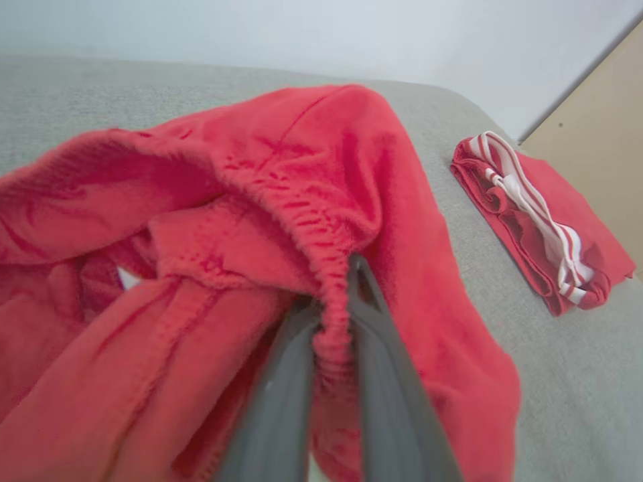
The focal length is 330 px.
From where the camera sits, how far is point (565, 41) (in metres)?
0.79

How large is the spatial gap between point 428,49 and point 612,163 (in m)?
0.76

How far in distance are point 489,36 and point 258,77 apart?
58.5cm

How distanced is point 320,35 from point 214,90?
0.968ft

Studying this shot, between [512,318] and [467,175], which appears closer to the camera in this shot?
[512,318]

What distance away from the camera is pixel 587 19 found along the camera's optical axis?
751mm

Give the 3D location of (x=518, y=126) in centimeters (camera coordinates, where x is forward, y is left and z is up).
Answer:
(102.3, -63.6, 37.1)

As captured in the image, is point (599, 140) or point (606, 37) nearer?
point (606, 37)

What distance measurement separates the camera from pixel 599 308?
11.90 inches

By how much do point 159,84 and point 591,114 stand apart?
1.19m

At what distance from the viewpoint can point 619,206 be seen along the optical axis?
0.93 m

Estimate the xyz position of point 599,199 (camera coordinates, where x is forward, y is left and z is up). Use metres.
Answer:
(0.966, -0.875, 0.132)

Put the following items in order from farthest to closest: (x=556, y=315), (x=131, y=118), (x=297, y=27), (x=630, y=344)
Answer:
(x=297, y=27), (x=630, y=344), (x=556, y=315), (x=131, y=118)

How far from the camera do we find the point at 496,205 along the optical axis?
29.0 centimetres

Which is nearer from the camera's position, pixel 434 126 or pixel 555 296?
pixel 555 296

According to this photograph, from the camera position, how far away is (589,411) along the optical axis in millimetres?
223

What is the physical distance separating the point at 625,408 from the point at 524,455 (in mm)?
156

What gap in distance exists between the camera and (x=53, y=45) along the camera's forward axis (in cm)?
33.6

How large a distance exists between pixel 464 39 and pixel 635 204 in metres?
0.77

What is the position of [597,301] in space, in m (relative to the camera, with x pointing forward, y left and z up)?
(0.238, -0.217, -0.047)

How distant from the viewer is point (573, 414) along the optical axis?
0.697ft

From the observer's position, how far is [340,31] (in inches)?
19.47

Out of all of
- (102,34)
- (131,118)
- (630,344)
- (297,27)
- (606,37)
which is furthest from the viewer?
(606,37)
